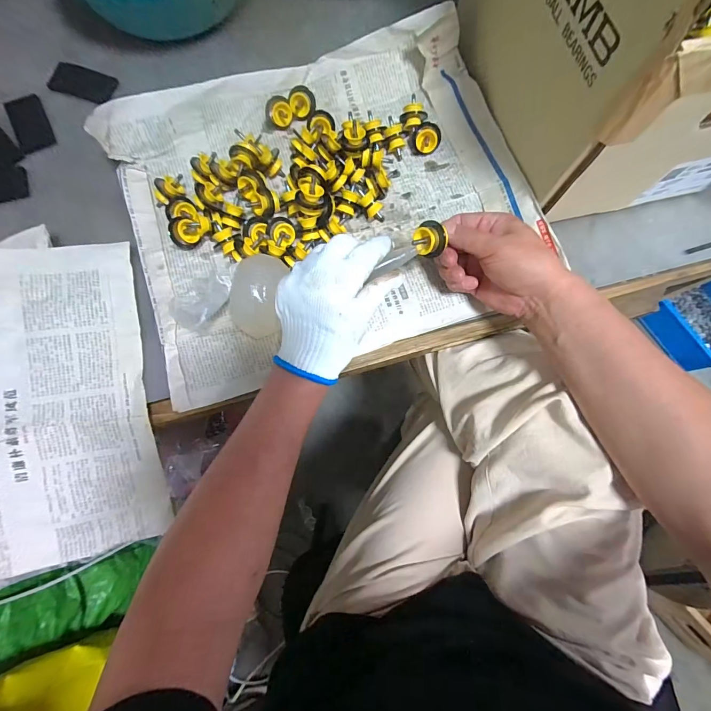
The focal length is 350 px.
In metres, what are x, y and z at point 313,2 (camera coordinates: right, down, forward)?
(-0.058, -0.492, 0.491)

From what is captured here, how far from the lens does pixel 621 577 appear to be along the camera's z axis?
340 mm

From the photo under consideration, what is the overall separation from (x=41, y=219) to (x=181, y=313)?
262 millimetres

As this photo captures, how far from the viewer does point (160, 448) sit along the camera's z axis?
1.262ft

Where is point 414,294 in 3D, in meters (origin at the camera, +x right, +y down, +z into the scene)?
(0.067, -0.069, 0.399)

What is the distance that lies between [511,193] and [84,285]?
1.588ft

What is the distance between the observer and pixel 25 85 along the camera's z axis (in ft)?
1.514

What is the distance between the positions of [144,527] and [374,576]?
10.28 inches

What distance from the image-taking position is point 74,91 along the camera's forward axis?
460 mm

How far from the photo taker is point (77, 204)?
44.2cm

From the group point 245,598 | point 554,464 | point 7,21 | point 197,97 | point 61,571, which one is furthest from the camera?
point 61,571

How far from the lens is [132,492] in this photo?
386mm

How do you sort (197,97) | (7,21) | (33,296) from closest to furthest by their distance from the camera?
(33,296), (197,97), (7,21)

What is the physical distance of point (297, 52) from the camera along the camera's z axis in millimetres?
512

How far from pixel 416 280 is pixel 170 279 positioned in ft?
0.912

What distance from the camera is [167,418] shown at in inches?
15.30

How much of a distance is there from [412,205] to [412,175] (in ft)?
0.142

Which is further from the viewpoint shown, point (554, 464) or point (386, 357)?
point (386, 357)

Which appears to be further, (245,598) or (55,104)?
(55,104)

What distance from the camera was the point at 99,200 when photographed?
0.450 meters

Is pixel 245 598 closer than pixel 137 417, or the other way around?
pixel 245 598

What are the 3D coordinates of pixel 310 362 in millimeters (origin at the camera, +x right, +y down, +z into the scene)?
(-42, 7, 327)

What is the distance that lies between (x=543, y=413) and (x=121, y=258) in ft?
1.534
